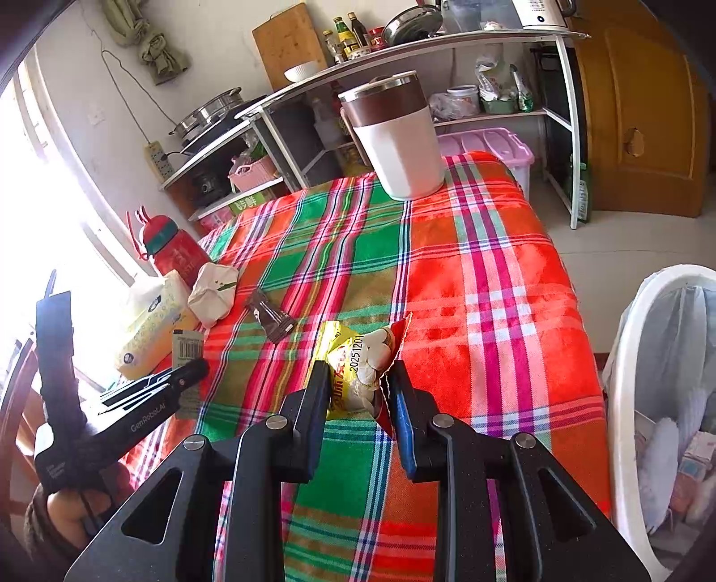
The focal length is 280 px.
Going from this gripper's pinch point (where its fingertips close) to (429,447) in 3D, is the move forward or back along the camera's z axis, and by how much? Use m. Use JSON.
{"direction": "back", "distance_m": 0.059}

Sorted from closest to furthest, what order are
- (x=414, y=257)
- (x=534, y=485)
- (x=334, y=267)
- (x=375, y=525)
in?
1. (x=534, y=485)
2. (x=375, y=525)
3. (x=414, y=257)
4. (x=334, y=267)

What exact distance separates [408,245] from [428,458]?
0.628 ft

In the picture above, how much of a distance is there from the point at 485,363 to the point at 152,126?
5.465ft

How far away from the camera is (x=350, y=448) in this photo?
0.457 feet

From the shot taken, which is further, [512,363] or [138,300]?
[138,300]

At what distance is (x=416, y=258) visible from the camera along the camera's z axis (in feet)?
0.71

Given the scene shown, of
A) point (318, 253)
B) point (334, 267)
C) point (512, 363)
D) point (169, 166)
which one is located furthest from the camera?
point (169, 166)

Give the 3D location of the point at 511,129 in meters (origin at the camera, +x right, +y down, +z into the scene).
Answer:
(0.666, -0.736, 0.867)

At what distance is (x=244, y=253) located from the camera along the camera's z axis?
0.36 m

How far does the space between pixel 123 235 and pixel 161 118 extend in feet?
2.22

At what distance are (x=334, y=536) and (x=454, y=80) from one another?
1347mm

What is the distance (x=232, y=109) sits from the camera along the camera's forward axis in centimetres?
80.0

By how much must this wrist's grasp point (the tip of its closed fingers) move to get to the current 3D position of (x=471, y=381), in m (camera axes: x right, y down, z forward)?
(0.062, 0.007, 0.008)

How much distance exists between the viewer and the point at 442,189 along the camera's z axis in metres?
0.28

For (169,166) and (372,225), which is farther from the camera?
(169,166)

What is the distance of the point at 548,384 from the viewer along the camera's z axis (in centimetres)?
11.5

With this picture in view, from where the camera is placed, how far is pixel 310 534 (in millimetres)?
109

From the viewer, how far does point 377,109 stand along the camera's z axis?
21.3 cm

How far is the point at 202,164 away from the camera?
1.08 m

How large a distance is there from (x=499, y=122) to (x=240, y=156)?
109.1cm

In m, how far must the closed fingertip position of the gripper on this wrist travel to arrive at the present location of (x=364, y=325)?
0.07

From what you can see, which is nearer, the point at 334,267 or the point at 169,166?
the point at 334,267

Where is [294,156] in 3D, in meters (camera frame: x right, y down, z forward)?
(-0.229, -0.542, 0.916)

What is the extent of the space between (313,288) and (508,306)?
0.535 feet

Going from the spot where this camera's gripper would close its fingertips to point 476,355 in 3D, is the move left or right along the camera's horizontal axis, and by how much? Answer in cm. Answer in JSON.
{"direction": "right", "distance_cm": 6.8}

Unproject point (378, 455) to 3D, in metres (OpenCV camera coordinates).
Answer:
(0.012, 0.082, 0.131)
